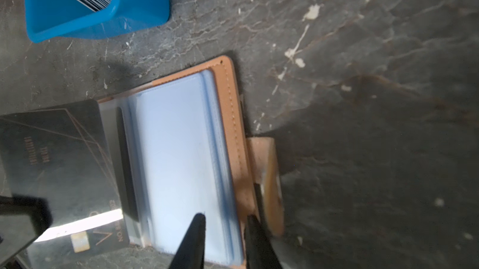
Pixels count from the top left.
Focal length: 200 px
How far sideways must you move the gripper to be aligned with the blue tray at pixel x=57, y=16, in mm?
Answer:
Should be 107 mm left.
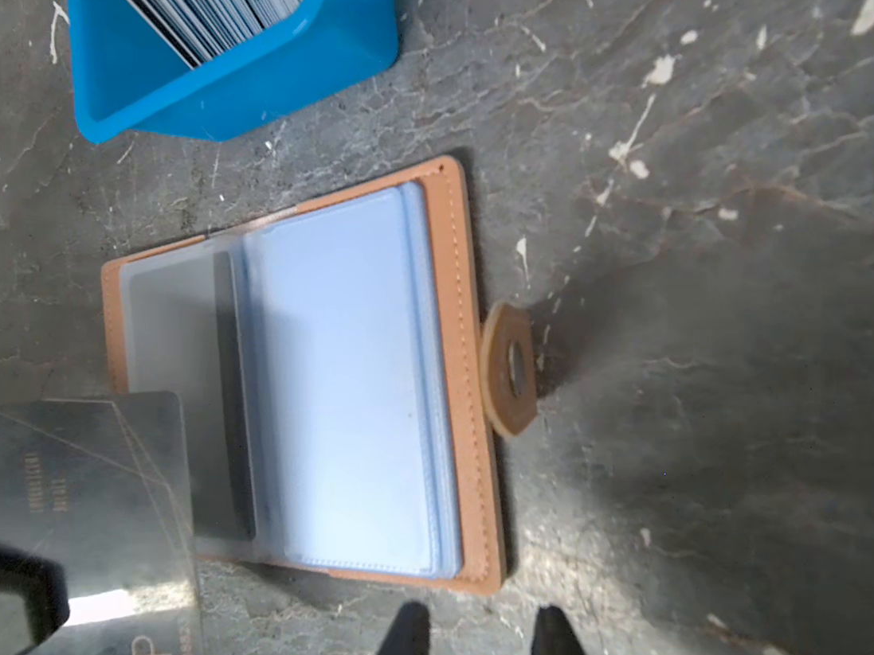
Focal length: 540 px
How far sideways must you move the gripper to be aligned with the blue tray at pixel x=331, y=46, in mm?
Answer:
Should be 35 mm left.
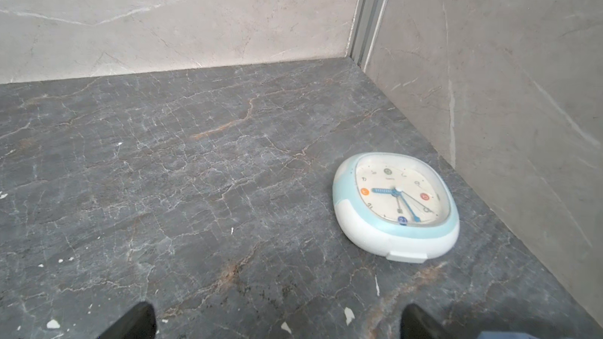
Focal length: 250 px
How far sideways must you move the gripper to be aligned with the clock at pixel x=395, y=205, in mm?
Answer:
Should be 96 mm right.
